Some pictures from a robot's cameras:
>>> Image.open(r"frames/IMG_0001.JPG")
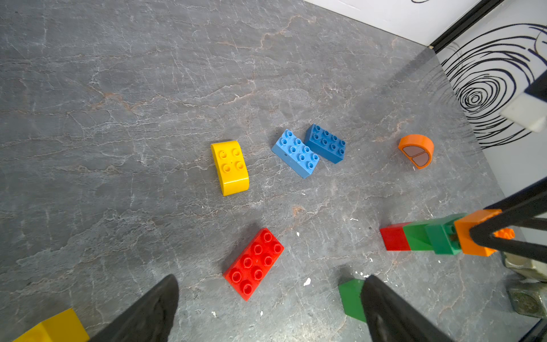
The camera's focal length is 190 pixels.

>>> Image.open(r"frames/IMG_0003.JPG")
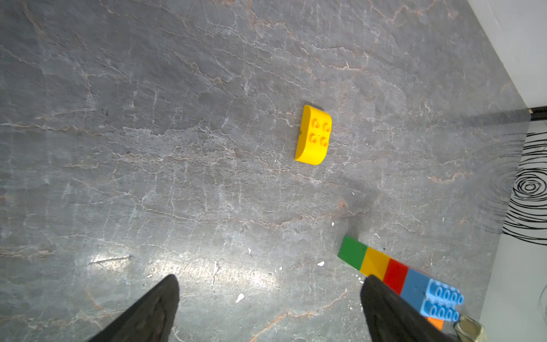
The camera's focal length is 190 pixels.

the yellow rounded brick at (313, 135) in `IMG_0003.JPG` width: 4cm
